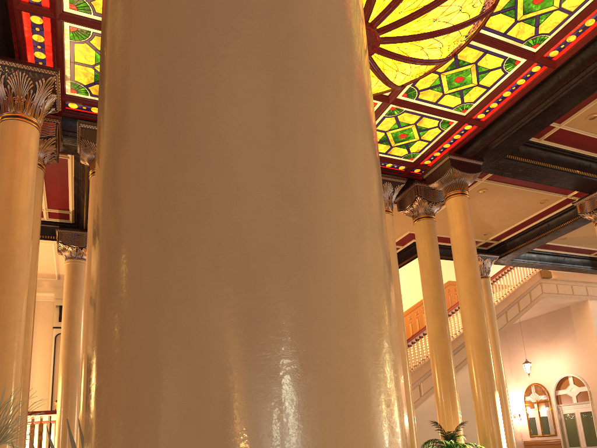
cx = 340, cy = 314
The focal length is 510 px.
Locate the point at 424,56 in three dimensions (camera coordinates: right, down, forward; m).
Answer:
(0.86, -2.66, 5.25)

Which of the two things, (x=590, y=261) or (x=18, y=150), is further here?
(x=590, y=261)

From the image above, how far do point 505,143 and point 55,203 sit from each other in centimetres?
716

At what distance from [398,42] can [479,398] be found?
443cm

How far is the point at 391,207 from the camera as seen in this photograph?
26.1 feet

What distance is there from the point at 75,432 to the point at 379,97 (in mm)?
6754

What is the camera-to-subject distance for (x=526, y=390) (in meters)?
18.8

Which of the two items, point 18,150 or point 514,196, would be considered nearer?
point 18,150

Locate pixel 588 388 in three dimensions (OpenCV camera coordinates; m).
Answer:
(8.18, 2.42, 16.50)

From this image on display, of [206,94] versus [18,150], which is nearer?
[206,94]

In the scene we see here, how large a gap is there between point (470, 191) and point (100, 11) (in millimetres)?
6512

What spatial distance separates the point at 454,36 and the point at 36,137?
4321 millimetres

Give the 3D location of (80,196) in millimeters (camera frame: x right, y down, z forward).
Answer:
(-4140, -1875, 8092)

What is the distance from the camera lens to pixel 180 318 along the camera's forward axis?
1.45 feet

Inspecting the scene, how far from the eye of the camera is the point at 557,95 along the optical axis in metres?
6.36

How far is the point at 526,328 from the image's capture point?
62.1 feet

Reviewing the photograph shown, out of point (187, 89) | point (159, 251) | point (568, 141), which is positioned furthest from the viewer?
point (568, 141)

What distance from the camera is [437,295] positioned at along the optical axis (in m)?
7.89

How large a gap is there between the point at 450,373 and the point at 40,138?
6.13 m

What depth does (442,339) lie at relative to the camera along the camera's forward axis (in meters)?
7.72

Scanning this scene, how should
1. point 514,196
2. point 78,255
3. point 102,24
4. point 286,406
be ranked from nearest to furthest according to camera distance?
point 286,406 → point 102,24 → point 78,255 → point 514,196

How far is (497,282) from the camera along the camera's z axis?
15.0 metres

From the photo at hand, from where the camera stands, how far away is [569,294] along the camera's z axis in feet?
53.5
